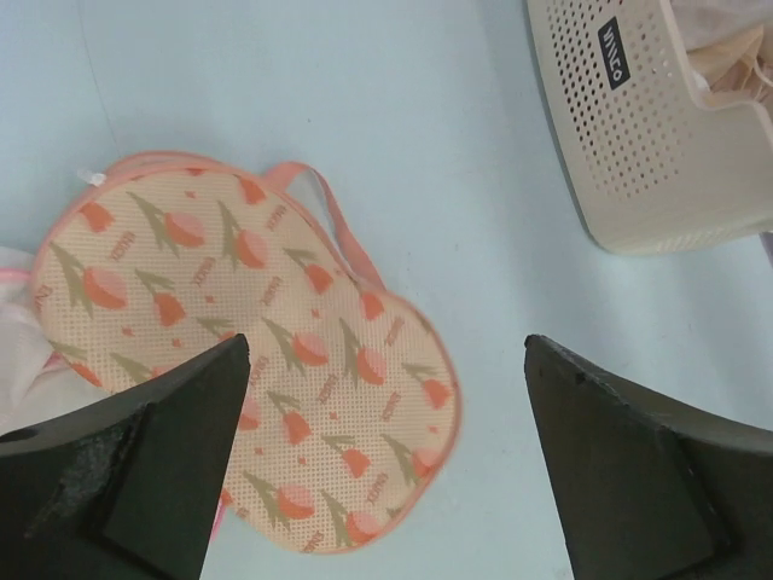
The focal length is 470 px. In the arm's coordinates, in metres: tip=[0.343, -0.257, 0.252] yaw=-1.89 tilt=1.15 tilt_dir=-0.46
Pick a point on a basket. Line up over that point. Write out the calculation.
Basket: pixel (672, 174)
Where the gripper would land: (300, 383)
Gap right in the image ≈ 0.282 m
Gap up in the image ≈ 0.167 m
Image right, in the arm's axes = (cos(yaw), sin(yaw)) = (cos(-1.89), sin(-1.89)) = (-0.314, -0.949)
Image up, in the arm's axes = (-sin(yaw), cos(yaw)) = (0.949, -0.314)
Move = gap right · image right + gap up · image up = 0.282 · (-0.314, -0.949) + 0.167 · (0.949, -0.314) = (0.070, -0.320) m
Goal = tip + move = (0.343, -0.257) + (0.070, -0.320) = (0.413, -0.577) m
Length of the move = √(0.070² + (-0.320)²) = 0.328 m
Lined up before the move (within 0.02 m)? 0.328 ≥ 0.02, so no
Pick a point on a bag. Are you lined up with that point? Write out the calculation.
Bag: pixel (189, 253)
Where the gripper would land: (300, 383)
Gap right in the image ≈ -0.082 m
Gap up in the image ≈ 0.087 m
Image right, in the arm's axes = (cos(yaw), sin(yaw)) = (cos(-1.89), sin(-1.89)) = (-0.314, -0.949)
Image up, in the arm's axes = (-sin(yaw), cos(yaw)) = (0.949, -0.314)
Move = gap right · image right + gap up · image up = -0.082 · (-0.314, -0.949) + 0.087 · (0.949, -0.314) = (0.108, 0.051) m
Goal = tip + move = (0.343, -0.257) + (0.108, 0.051) = (0.451, -0.206) m
Length of the move = √(0.108² + 0.051²) = 0.119 m
Lined up (within 0.02 m)? 0.119 ≥ 0.02, so no
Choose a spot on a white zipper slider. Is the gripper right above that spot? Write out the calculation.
White zipper slider: pixel (87, 175)
Where the gripper would land: (300, 383)
Gap right in the image ≈ -0.163 m
Gap up in the image ≈ 0.153 m
Image right, in the arm's axes = (cos(yaw), sin(yaw)) = (cos(-1.89), sin(-1.89)) = (-0.314, -0.949)
Image up, in the arm's axes = (-sin(yaw), cos(yaw)) = (0.949, -0.314)
Move = gap right · image right + gap up · image up = -0.163 · (-0.314, -0.949) + 0.153 · (0.949, -0.314) = (0.196, 0.107) m
Goal = tip + move = (0.343, -0.257) + (0.196, 0.107) = (0.539, -0.150) m
Length of the move = √(0.196² + 0.107²) = 0.223 m
Lined up (within 0.02 m)? 0.223 ≥ 0.02, so no
